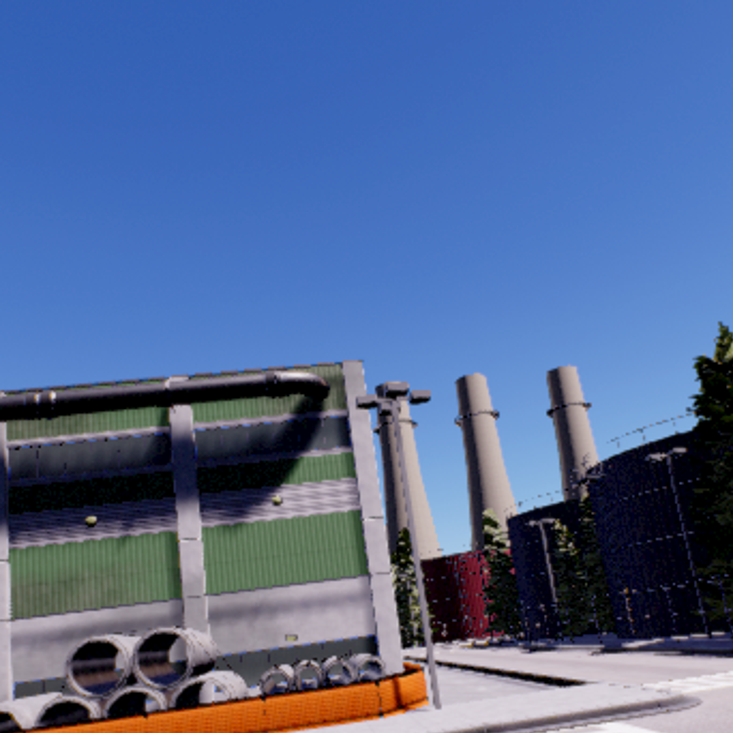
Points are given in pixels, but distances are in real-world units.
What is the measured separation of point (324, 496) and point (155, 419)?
8.39 metres

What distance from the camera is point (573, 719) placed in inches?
587

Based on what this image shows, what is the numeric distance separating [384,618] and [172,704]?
10.3 meters

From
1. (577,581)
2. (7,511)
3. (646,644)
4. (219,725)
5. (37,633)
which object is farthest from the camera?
(577,581)

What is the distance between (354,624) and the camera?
28.1 m

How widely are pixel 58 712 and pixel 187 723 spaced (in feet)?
22.1

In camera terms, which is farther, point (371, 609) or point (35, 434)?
point (35, 434)

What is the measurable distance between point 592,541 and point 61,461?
42.9 meters

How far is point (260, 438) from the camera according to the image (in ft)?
102

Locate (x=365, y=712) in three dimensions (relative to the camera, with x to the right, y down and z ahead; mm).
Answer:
(-51, 10098, 18462)

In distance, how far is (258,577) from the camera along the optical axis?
28570 mm

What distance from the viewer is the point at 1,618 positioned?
26.9m

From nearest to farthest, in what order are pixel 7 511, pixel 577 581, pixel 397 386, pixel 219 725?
pixel 219 725 < pixel 397 386 < pixel 7 511 < pixel 577 581

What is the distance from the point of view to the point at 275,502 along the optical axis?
29673mm

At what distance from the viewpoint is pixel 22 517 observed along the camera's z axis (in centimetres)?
2882

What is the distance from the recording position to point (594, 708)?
49.4 feet

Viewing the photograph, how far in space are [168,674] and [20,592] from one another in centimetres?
791

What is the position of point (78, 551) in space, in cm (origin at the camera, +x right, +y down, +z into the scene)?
(-1234, 807, 2843)

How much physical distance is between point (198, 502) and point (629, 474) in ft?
96.1

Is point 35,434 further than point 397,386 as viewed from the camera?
Yes

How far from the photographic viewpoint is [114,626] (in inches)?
1075

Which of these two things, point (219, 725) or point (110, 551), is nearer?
point (219, 725)

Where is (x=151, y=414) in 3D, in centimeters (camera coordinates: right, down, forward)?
(-973, 242, 3108)
